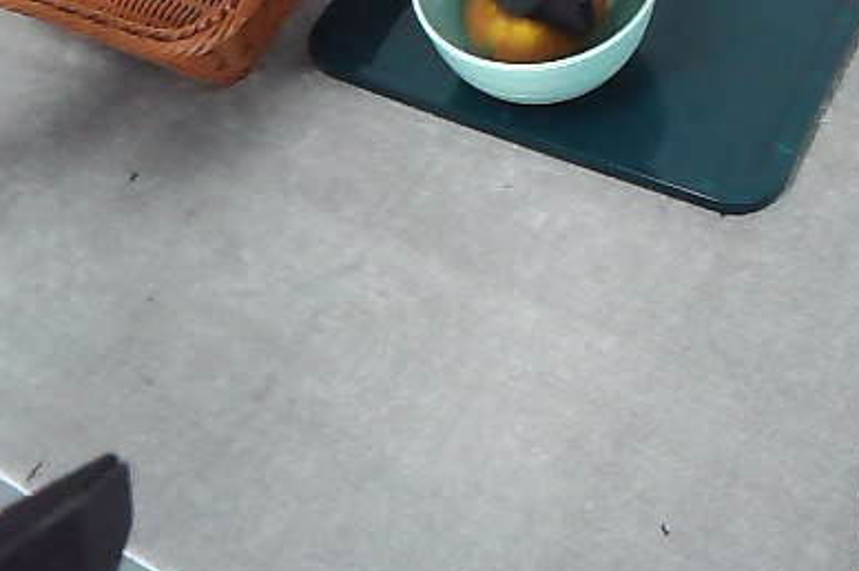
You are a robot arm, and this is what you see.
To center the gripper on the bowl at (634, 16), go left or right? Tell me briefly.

For alignment with the bowl at (634, 16), the direction of travel is right.

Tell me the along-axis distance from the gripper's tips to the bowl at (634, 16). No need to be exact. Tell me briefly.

The along-axis distance from the fingertips to the bowl at (634, 16) works out to 15 inches.

